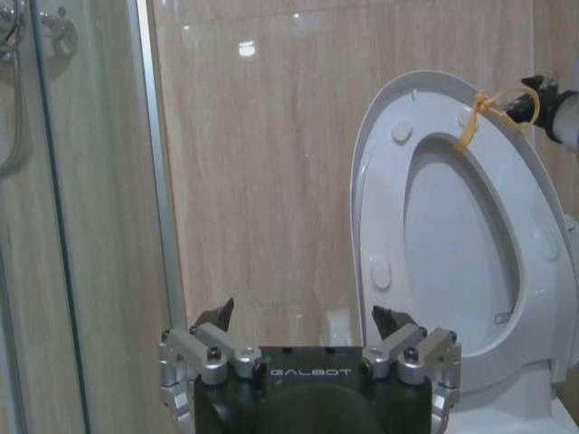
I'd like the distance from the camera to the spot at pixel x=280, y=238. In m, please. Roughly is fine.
Its depth is about 0.82 metres.
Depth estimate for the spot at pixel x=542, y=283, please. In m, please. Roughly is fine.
0.48 metres from the camera.
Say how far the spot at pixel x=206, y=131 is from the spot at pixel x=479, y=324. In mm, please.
Estimated: 715 millimetres.
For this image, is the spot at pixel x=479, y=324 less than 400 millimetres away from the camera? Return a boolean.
False
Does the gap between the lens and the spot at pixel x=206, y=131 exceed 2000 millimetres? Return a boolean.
False
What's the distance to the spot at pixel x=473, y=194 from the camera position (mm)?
Approximately 558 millimetres.
